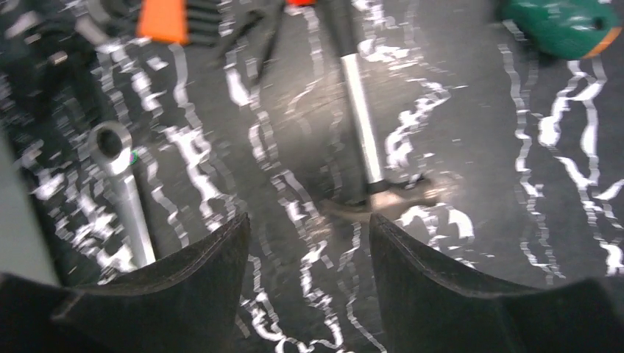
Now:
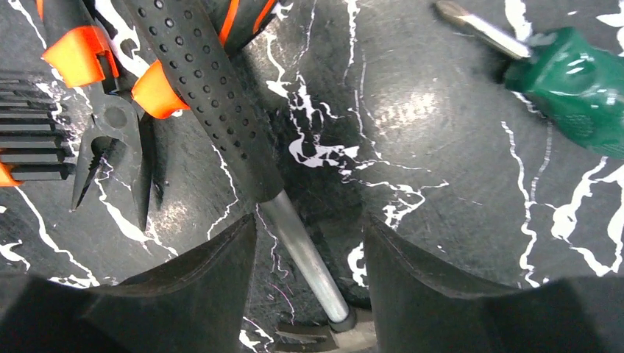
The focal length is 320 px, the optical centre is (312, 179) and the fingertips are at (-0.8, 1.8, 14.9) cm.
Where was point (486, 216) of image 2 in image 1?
[491, 118]
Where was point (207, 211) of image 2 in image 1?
[295, 86]
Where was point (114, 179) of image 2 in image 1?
[245, 51]
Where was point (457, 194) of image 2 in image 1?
[470, 96]
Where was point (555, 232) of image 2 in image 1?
[543, 140]
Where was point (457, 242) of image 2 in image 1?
[470, 138]
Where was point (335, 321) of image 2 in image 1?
[372, 182]
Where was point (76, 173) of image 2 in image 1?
[224, 43]
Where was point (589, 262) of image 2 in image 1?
[570, 173]
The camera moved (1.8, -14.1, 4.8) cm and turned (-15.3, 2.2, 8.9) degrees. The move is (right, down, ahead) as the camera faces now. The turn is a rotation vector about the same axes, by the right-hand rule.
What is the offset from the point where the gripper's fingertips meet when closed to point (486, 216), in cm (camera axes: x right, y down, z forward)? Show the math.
In image 1: (491, 118)
Lens distortion: small
Without the rotation = (491, 118) rotated by (15.3, -2.2, -8.9) degrees = (473, -5)
Disparity in y = -5 − 216 = -221 px
Pixels from centre = -5 − 179 = -184 px
Depth = (focal length × move down − pixels from centre × move ahead) / disparity = (320 × (-14.1) − (-184) × 4.8) / (-221) = (-4512 − (-883.2)) / (-221) = -3628.8 / (-221) = 16.4 cm
Right of the camera = (x − centre x) × depth / focal length = (486 − 312) × 16.4 / 320 = 8.9 cm
Down from the camera = (y − centre y) × depth / focal length = (216 − 179) × 16.4 / 320 = 1.9 cm
From the fingertips = (right, down, depth) − fingertips = (8.9, 1.9, 16.4) − (-0.8, 1.8, 14.9) = (9.7, 0.1, 1.5) cm
Between the fingers? no
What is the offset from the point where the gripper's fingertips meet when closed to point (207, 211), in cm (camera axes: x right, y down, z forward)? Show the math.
In image 1: (295, 86)
Lens distortion: small
Without the rotation = (295, 86) rotated by (15.3, -2.2, -8.9) degrees = (256, -12)
Disparity in y = -12 − 211 = -223 px
Pixels from centre = -12 − 179 = -191 px
Depth = (focal length × move down − pixels from centre × move ahead) / disparity = (320 × (-14.1) − (-191) × 4.8) / (-223) = (-4512 − (-916.8)) / (-223) = -3595.2 / (-223) = 16.1 cm
Right of the camera = (x − centre x) × depth / focal length = (207 − 312) × 16.1 / 320 = -5.3 cm
Down from the camera = (y − centre y) × depth / focal length = (211 − 179) × 16.1 / 320 = 1.6 cm
From the fingertips = (right, down, depth) − fingertips = (-5.3, 1.6, 16.1) − (-0.8, 1.8, 14.9) = (-4.5, -0.2, 1.2) cm
Between the fingers? maybe
